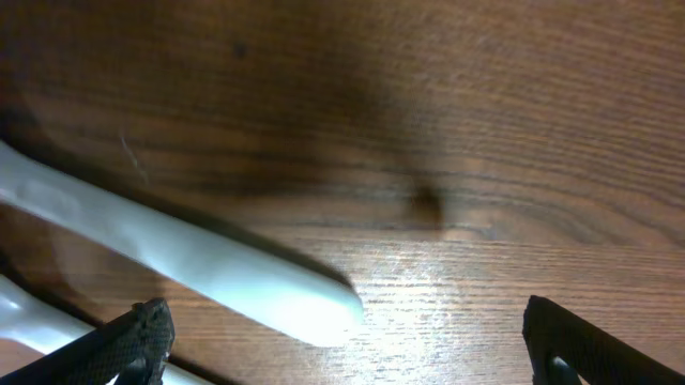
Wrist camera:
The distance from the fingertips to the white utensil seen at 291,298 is 2.2 cm.
